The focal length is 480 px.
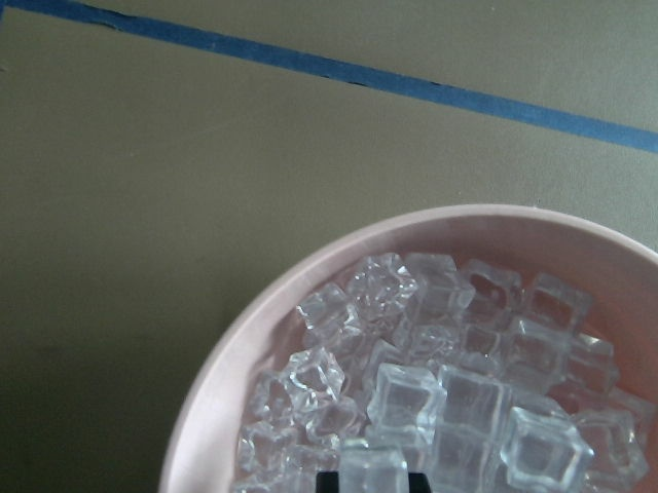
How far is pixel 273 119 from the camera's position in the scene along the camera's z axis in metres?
0.245

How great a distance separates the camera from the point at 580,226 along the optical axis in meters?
0.147

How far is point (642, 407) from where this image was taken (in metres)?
0.191

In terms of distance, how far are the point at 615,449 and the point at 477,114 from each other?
163mm

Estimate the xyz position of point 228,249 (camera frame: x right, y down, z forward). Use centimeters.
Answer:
(-5.2, 0.2, 24.3)

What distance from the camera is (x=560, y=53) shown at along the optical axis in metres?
0.246

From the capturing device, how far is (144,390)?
0.790ft

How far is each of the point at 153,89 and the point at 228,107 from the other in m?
0.040

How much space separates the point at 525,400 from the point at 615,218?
4.65 inches

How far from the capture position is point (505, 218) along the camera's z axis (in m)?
0.149

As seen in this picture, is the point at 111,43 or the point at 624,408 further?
the point at 111,43

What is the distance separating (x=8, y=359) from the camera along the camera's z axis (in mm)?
241

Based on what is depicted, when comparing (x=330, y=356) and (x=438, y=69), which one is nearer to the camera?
(x=330, y=356)

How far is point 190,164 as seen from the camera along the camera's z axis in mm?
244

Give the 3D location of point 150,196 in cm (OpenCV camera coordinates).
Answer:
(-9.2, -2.5, 24.4)

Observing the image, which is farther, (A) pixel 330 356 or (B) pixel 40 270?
(B) pixel 40 270

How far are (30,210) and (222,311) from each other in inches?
4.40

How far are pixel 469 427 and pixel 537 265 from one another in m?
0.069

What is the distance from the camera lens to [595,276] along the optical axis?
175 mm

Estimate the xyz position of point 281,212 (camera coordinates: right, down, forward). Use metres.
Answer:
(-0.025, -0.017, 0.244)

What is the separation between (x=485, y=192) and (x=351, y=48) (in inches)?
4.00
